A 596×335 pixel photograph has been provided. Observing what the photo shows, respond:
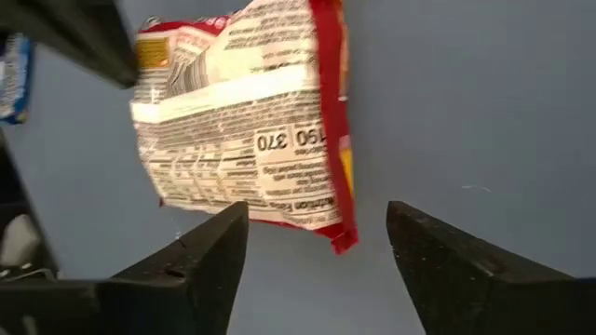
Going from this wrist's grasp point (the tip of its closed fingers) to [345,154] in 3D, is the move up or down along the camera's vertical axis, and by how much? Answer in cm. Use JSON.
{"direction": "up", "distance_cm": 2.3}

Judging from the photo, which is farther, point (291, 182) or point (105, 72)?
point (105, 72)

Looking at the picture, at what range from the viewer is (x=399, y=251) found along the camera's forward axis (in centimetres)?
9.7

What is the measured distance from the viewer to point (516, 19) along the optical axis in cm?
10.4

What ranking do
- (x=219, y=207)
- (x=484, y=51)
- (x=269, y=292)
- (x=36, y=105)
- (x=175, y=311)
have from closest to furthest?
(x=175, y=311) < (x=484, y=51) < (x=219, y=207) < (x=269, y=292) < (x=36, y=105)

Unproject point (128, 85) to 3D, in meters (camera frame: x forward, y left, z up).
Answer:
(0.151, 0.085, 0.041)

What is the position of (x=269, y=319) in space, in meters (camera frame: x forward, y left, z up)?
(0.175, 0.016, -0.089)

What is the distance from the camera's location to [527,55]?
0.338ft

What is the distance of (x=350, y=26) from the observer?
13.7cm

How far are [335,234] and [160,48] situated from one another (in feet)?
0.390

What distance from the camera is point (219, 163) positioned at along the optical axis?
131 millimetres

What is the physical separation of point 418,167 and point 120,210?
24.6 cm

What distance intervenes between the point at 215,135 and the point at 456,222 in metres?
0.105

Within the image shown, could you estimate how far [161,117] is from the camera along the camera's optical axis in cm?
14.7

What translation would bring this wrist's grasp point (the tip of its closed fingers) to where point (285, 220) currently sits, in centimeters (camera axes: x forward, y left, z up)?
(1.4, 1.5, -0.3)

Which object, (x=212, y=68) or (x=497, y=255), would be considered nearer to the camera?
(x=497, y=255)

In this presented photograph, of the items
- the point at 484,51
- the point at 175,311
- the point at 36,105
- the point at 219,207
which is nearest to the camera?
the point at 175,311

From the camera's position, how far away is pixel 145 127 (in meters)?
0.155

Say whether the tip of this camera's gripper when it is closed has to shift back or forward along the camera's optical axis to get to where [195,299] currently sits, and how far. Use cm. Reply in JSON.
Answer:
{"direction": "back", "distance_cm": 4.8}

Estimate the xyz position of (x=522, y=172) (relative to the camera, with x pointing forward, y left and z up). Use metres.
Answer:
(0.106, -0.080, -0.002)

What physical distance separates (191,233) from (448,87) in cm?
10.6

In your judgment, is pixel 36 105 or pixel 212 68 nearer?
pixel 212 68

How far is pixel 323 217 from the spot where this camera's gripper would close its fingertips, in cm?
0.6

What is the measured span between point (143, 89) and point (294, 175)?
0.314ft

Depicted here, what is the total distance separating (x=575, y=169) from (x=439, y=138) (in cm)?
4.3

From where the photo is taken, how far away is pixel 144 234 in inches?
9.50

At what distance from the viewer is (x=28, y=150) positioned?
0.375 metres
